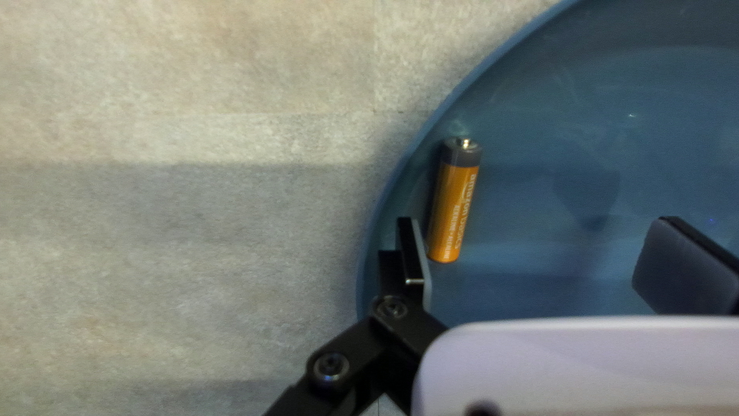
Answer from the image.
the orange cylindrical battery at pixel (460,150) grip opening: 13 millimetres
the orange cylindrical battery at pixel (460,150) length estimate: 49 millimetres
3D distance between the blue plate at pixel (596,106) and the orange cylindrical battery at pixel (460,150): 50 millimetres
